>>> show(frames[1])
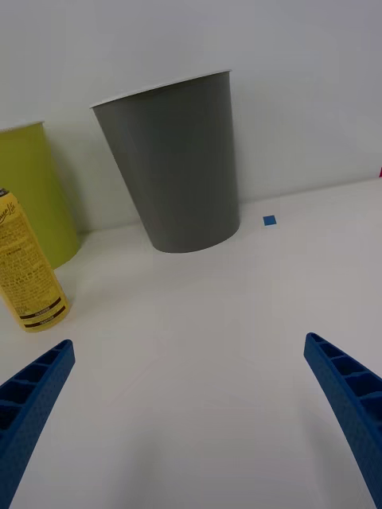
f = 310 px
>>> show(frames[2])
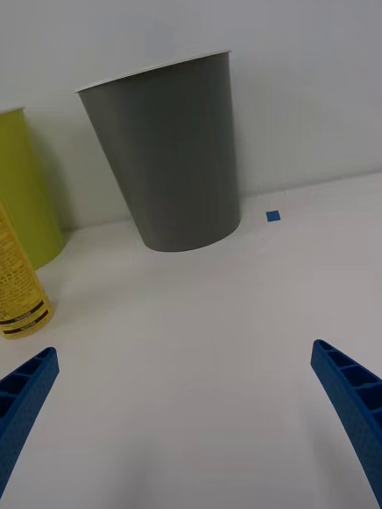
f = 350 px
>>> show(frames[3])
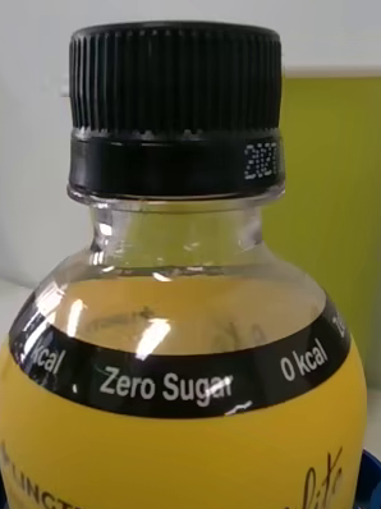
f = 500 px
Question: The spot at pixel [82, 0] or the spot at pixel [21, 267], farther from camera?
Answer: the spot at pixel [21, 267]

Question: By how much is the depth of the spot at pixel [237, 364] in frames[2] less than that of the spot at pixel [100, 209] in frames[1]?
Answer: 14.5 in

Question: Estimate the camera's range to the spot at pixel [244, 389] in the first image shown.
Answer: about 9.7 in

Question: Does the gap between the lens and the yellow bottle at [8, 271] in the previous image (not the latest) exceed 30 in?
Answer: no

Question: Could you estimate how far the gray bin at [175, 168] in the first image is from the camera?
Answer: about 16.5 in

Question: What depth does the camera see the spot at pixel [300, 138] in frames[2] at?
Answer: about 22.5 in

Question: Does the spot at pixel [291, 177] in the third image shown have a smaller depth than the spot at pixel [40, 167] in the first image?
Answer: yes

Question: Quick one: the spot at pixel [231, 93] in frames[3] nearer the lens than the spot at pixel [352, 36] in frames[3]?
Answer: yes

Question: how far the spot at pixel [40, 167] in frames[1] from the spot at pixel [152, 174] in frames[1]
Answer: about 7.8 in

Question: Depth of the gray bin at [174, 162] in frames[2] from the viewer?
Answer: about 16.6 in

